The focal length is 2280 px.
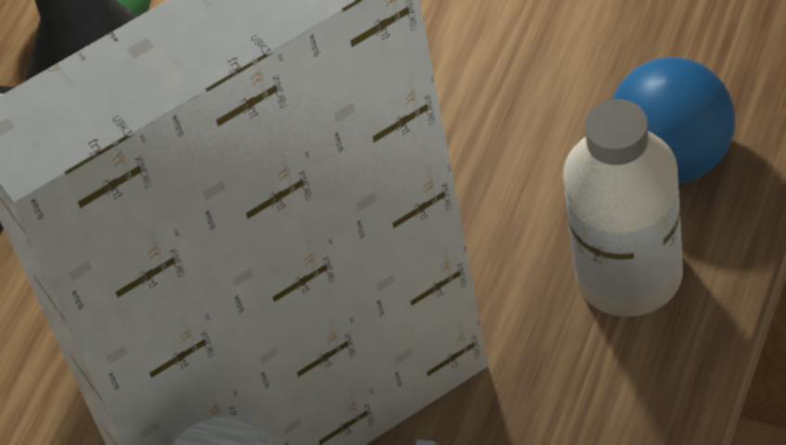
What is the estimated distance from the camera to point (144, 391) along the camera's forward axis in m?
1.01

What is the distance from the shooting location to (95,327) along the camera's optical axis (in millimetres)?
960

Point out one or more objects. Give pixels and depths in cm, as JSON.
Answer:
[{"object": "bottle", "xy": [624, 212], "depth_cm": 110.3}]

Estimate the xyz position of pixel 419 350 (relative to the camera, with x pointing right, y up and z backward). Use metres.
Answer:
(0.013, -0.063, -1.120)

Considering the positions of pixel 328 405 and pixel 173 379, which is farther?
pixel 328 405

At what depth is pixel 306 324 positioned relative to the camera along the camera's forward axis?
1.05 meters

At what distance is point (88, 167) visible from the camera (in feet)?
2.92

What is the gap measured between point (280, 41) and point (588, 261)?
0.29 m

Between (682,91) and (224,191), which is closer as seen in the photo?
(224,191)

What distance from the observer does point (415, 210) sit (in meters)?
1.04

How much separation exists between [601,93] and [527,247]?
4.32 inches

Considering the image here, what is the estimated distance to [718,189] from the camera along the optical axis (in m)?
1.21

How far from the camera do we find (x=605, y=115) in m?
1.09

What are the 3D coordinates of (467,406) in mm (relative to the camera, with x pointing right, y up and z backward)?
(38, -93, -1157)

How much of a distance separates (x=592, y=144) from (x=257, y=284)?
0.613 feet

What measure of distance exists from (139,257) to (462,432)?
0.26m

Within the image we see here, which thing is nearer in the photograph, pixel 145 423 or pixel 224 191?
pixel 224 191

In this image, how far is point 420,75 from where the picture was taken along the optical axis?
3.186 feet
